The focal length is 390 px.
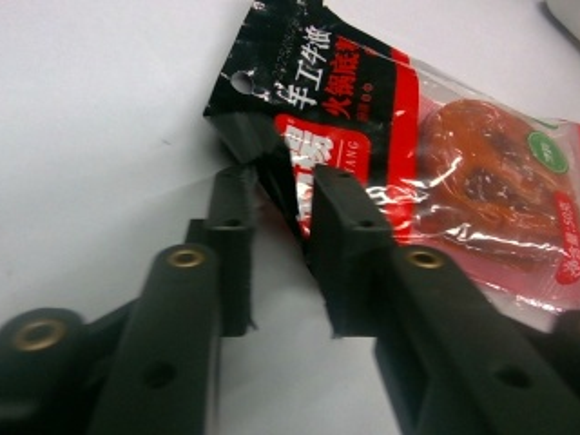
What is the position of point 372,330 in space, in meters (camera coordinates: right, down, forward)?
(0.016, 0.023, 0.081)

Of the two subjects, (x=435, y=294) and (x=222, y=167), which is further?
(x=222, y=167)

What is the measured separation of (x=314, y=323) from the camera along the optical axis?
4.18 inches

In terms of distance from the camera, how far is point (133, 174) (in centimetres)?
10.5

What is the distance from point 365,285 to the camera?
80mm

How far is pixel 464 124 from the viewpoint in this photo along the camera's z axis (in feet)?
0.459

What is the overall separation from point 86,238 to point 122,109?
0.140 ft

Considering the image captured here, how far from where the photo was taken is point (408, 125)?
0.133 metres

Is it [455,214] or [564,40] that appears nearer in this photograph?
[455,214]

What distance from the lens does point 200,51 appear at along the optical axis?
136 millimetres

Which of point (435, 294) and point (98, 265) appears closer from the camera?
point (435, 294)

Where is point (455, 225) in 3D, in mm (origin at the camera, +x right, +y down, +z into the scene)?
(49, 2, 122)

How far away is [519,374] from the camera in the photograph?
2.04 inches

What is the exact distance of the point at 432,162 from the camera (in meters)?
0.128

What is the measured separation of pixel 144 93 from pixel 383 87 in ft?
0.256

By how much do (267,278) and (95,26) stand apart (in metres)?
0.100

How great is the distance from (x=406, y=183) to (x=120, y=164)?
8.4 cm

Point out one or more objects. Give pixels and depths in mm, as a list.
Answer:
- small sauce packet (432, 171): 127 mm
